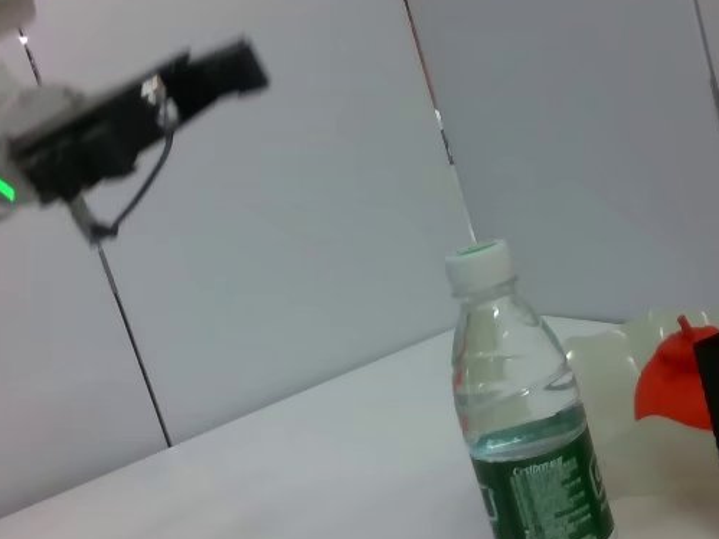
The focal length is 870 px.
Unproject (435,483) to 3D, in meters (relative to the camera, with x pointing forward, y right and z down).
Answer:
(0.613, 0.054, 0.150)

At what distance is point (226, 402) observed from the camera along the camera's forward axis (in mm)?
939

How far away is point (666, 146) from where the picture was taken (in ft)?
2.330

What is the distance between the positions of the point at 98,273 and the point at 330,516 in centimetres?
40.2

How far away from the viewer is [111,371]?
0.897 m

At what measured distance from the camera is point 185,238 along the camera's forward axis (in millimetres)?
917

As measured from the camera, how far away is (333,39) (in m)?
0.962

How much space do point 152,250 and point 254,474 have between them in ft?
0.918

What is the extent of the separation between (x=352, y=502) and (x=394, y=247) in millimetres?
420

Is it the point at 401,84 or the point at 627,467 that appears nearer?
the point at 627,467

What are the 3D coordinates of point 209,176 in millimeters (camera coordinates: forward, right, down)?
(922, -156, -97)

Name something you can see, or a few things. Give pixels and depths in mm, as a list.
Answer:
- bottle (529,461): 401 mm
- orange (670,375): 522 mm

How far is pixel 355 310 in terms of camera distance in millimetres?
984

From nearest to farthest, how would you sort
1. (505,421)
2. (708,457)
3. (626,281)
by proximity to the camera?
1. (505,421)
2. (708,457)
3. (626,281)

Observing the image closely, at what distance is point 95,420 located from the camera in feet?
2.932

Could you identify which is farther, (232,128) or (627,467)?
(232,128)

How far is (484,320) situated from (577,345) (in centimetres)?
24.2

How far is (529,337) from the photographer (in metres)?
0.407
